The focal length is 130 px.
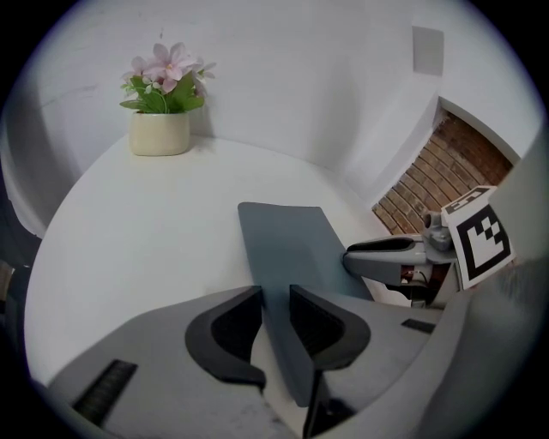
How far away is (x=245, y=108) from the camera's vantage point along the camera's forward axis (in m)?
0.289

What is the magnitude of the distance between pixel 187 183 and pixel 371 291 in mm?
335

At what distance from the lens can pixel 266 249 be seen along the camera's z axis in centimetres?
14.0

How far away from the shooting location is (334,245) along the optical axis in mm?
178

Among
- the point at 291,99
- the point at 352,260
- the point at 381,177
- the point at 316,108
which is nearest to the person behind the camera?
the point at 352,260

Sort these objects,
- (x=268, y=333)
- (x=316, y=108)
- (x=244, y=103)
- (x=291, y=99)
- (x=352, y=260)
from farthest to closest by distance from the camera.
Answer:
(x=316, y=108) → (x=291, y=99) → (x=244, y=103) → (x=352, y=260) → (x=268, y=333)

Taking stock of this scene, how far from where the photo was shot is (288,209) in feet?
0.629

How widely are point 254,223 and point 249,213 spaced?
0.016 m

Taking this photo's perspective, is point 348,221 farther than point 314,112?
No

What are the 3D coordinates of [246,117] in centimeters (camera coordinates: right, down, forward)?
(-8.4, -29.2, 30.9)

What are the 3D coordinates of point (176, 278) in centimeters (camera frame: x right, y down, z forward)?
(-8.7, 5.2, 9.0)

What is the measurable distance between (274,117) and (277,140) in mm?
75

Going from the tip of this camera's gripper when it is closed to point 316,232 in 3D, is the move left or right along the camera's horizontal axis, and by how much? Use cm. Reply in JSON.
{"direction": "right", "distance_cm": 5.0}

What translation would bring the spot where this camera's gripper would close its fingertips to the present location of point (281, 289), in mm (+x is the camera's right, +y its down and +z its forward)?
(-2, 19, 13)

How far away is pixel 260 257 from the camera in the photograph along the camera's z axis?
134mm

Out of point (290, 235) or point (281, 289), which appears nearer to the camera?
point (281, 289)

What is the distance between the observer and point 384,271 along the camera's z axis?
10.7cm

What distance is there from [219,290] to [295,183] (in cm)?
27.0

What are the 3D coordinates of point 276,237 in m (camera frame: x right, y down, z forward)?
(0.001, 0.023, 0.152)

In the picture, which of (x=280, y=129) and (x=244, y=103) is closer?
(x=244, y=103)

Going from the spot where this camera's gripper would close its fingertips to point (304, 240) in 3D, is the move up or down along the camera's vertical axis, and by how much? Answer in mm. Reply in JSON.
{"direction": "up", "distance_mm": 25}

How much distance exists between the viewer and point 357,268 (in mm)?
139

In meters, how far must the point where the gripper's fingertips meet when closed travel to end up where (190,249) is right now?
0.096

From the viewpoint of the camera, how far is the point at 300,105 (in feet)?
1.064

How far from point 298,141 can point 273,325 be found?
19.92 inches

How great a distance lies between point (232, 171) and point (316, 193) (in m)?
0.208

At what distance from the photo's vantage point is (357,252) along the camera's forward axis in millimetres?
148
